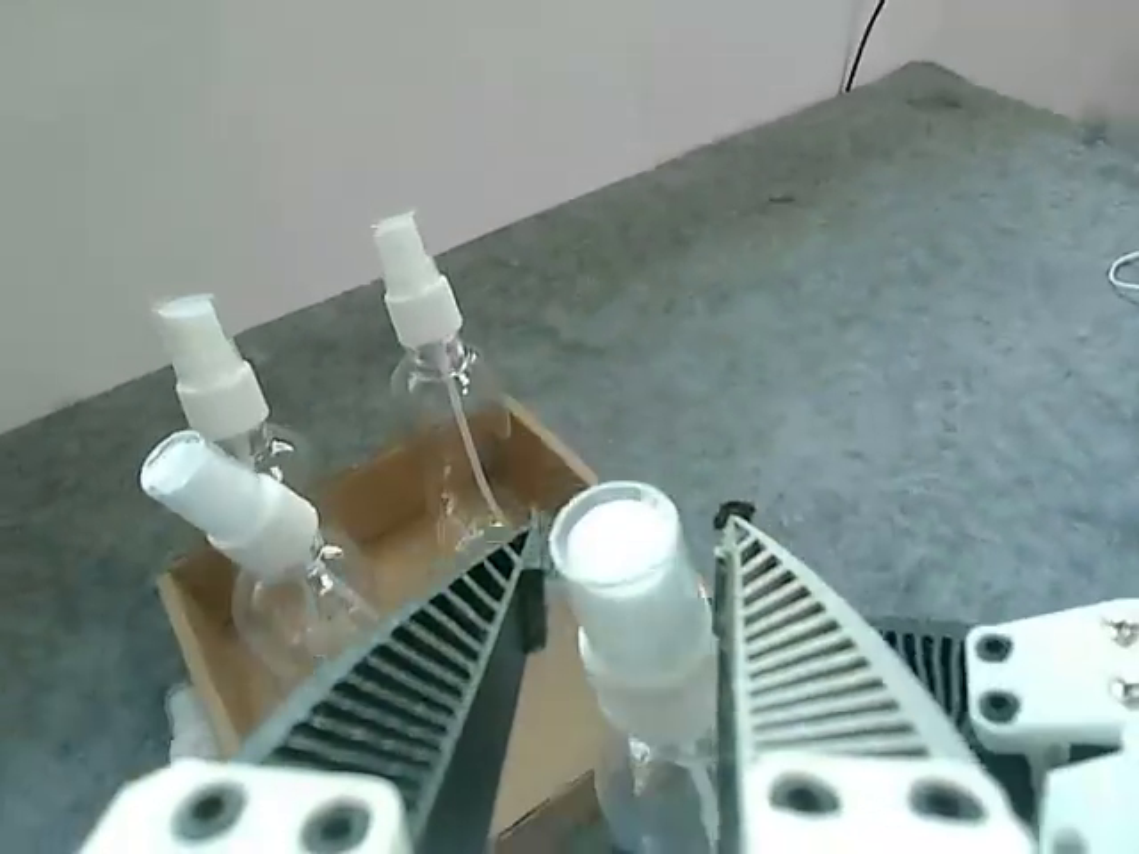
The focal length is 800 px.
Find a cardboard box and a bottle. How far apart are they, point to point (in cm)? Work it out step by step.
Cardboard box: at (374, 499), depth ~ 33.8 cm
Bottle: at (219, 390), depth ~ 23.5 cm
Gap across the image ~ 4.6 cm
Depth gap = 33.8 - 23.5 = 10.3 cm
Distance = sqrt(gap across the image**2 + depth gap**2) = sqrt(4.6**2 + 10.3**2) = 11.3 cm
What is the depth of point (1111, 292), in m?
0.437
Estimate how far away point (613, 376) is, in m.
0.418
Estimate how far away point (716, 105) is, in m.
0.586
